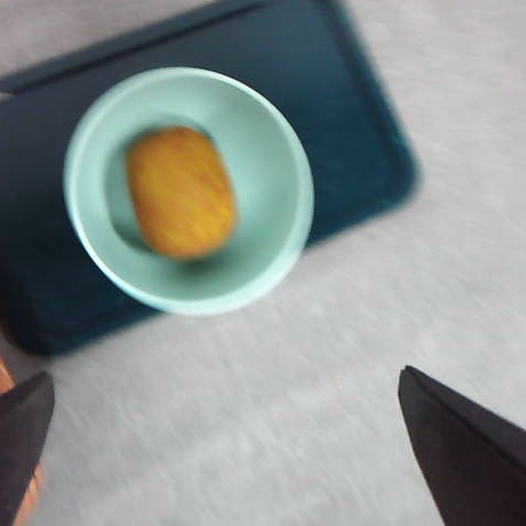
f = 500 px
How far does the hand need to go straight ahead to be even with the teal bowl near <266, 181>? 17.8 cm
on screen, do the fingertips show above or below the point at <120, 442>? above
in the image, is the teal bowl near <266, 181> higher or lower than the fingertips higher
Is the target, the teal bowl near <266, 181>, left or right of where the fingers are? right
